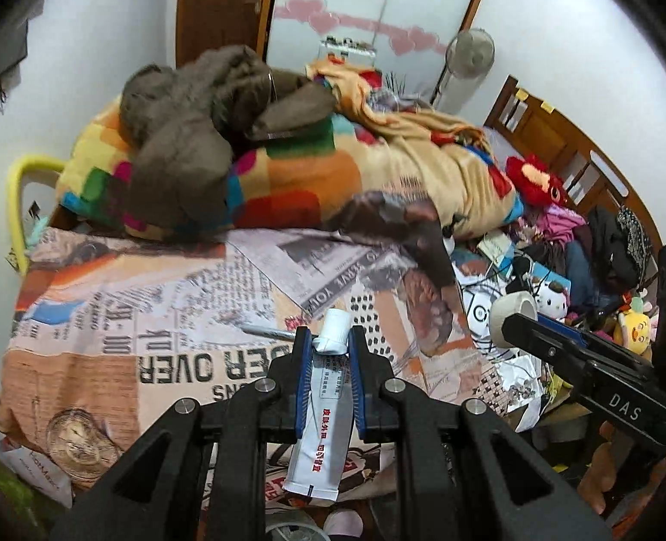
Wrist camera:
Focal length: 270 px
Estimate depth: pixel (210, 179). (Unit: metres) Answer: 0.339
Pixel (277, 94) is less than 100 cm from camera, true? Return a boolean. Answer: True
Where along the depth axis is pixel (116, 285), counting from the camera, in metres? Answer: 0.344
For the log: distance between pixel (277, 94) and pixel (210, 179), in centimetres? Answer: 27.9
